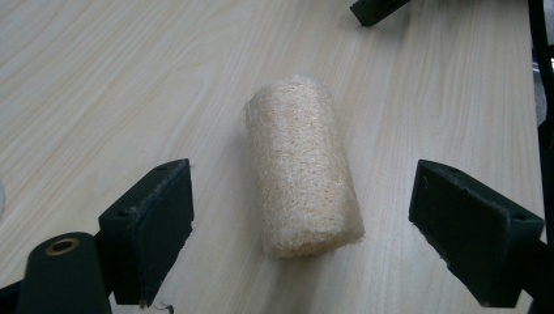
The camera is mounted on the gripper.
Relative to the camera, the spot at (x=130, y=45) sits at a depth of 8.3in.
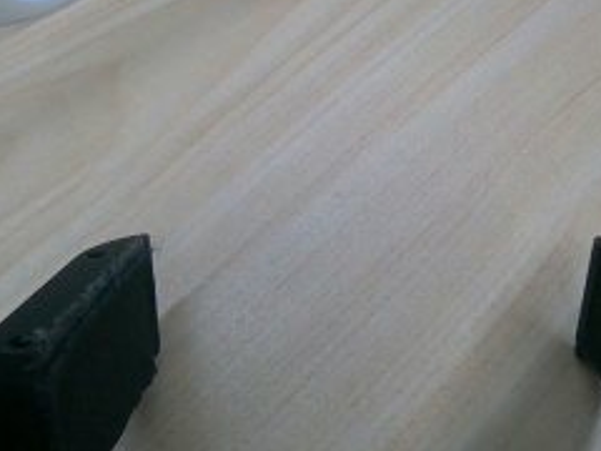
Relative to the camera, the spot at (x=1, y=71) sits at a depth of 5.5in.
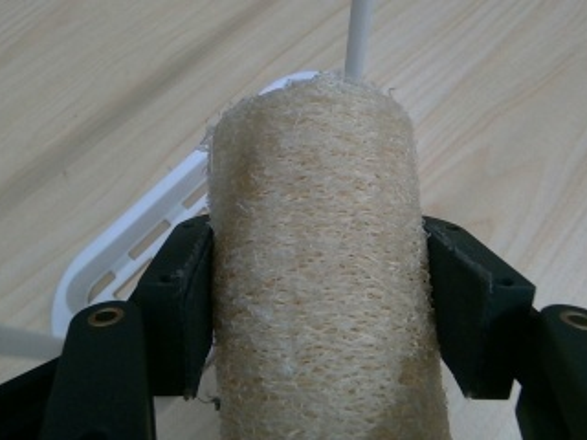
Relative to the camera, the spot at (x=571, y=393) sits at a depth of 2.1in.
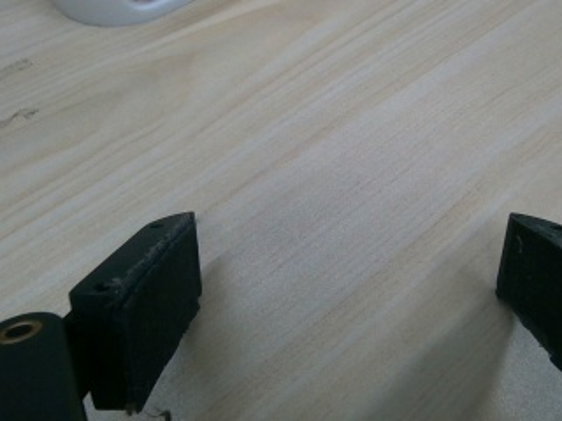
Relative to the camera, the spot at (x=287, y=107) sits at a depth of 5.3in.
